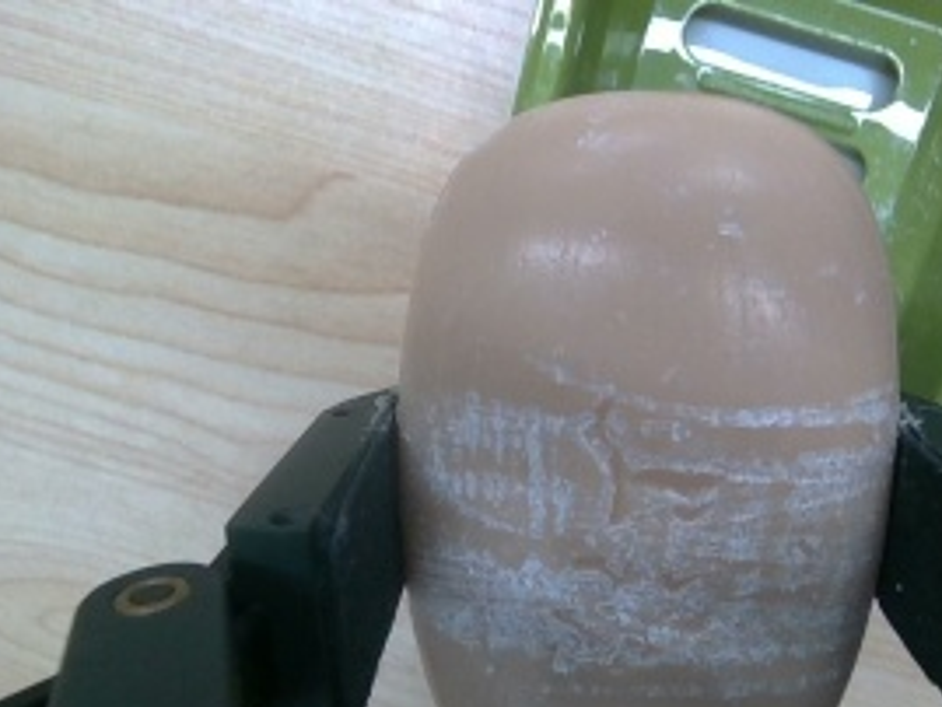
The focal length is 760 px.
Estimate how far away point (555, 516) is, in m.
0.08
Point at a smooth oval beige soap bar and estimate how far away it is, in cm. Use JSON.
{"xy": [646, 390], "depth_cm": 7.1}
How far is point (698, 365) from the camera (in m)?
0.07
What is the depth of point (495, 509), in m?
0.08
